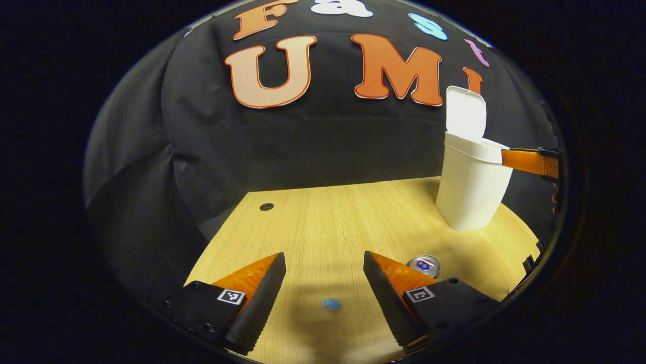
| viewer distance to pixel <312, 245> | 29.9 cm. |
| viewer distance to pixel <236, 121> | 32.3 cm. |
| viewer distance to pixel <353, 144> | 38.5 cm. |
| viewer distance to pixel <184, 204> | 39.8 cm. |
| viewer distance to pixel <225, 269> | 23.9 cm. |
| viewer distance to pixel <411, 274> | 8.8 cm. |
